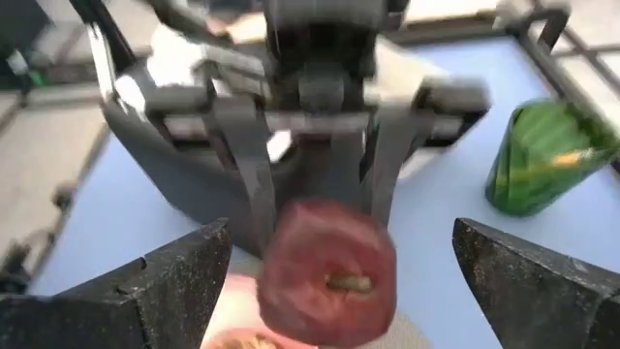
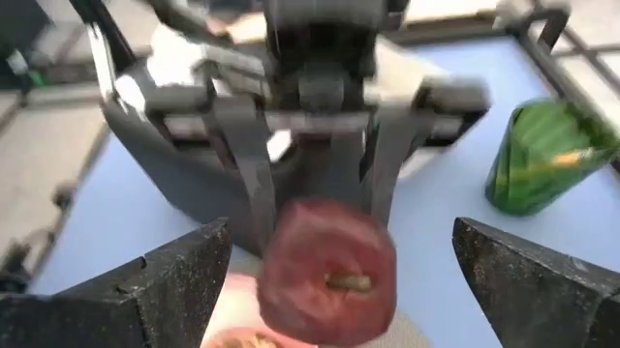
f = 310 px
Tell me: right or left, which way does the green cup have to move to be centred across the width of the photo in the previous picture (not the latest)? left
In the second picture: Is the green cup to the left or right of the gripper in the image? right
